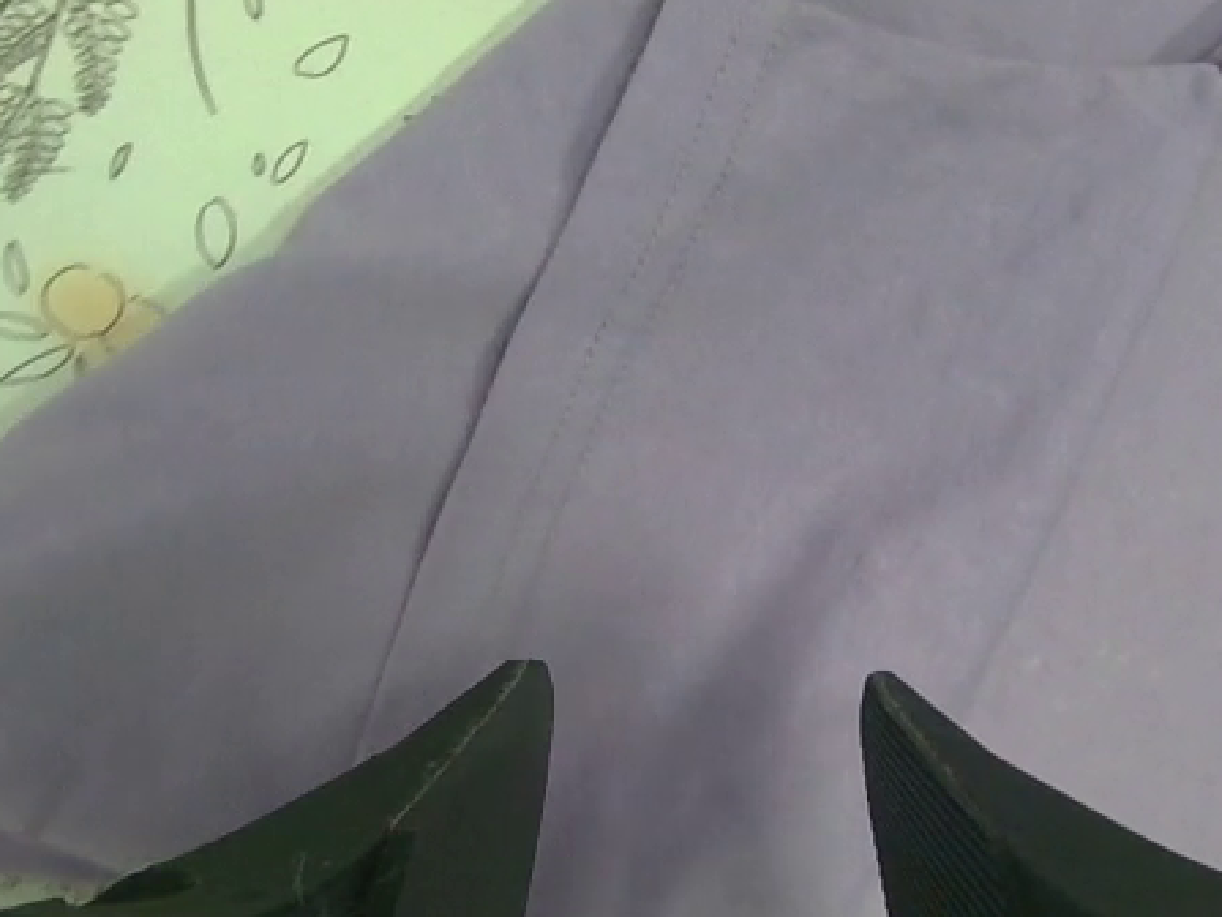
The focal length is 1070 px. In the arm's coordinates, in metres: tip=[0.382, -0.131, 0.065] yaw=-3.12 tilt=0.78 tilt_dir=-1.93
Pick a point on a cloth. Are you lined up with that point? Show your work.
Cloth: at (871, 293)
Going straight down, the gripper lands at: (613, 622)
Gap right in the picture ~ 0.048 m
Gap up in the picture ~ 0.059 m
Picture right, in the arm's axes = (cos(yaw), sin(yaw)) = (cos(-3.12), sin(-3.12)) = (-1.000, -0.022)
Picture up, in the arm's axes = (-sin(yaw), cos(yaw)) = (0.022, -1.000)
Move = gap right * picture right + gap up * picture up = 0.048 * (-1.000, -0.022) + 0.059 * (0.022, -1.000) = (-0.047, -0.060) m
New position = tip + move = (0.382, -0.131) + (-0.047, -0.060) = (0.335, -0.191) m
Length of the move = sqrt((-0.047)**2 + (-0.060)**2) = 0.076 m
Lined up (within 0.02 m)? 0.076 >= 0.02, so no
